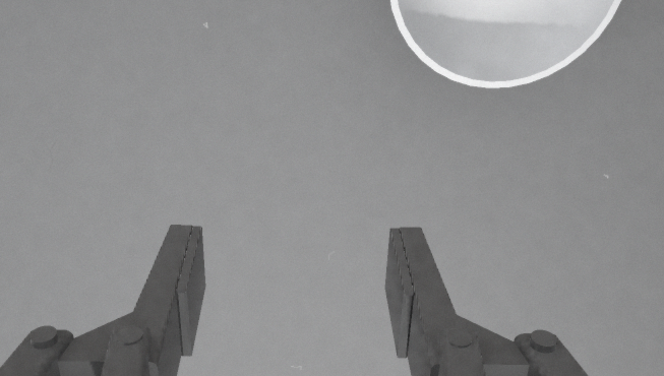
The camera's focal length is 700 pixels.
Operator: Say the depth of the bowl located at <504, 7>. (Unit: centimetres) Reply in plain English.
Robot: Seen from the camera, the bowl located at <504, 7> lies at a depth of 32.9 centimetres.
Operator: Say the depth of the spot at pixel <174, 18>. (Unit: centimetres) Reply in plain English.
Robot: Seen from the camera, the spot at pixel <174, 18> lies at a depth of 32.8 centimetres.
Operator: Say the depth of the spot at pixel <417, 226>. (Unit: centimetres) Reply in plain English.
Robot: Seen from the camera, the spot at pixel <417, 226> lies at a depth of 38.8 centimetres.
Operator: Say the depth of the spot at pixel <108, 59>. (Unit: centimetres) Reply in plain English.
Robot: Seen from the camera, the spot at pixel <108, 59> lies at a depth of 33.6 centimetres.
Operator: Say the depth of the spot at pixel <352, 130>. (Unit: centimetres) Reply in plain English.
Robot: Seen from the camera, the spot at pixel <352, 130> lies at a depth of 35.9 centimetres.
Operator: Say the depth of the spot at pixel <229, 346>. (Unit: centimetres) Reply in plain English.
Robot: Seen from the camera, the spot at pixel <229, 346> lies at a depth of 42.2 centimetres.
